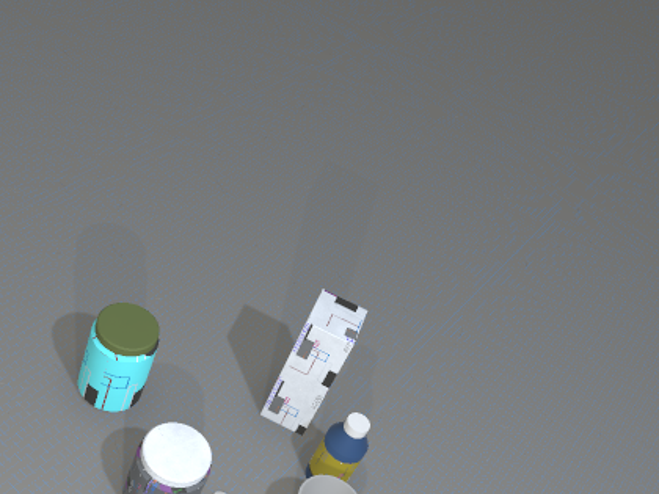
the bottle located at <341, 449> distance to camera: 1.19 m
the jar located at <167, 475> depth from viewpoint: 1.05 m
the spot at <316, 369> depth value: 1.22 m
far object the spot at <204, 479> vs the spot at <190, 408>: the spot at <190, 408>
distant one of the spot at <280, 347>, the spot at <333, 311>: the spot at <280, 347>
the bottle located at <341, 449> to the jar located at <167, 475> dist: 0.24 m
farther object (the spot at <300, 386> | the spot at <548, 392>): the spot at <548, 392>
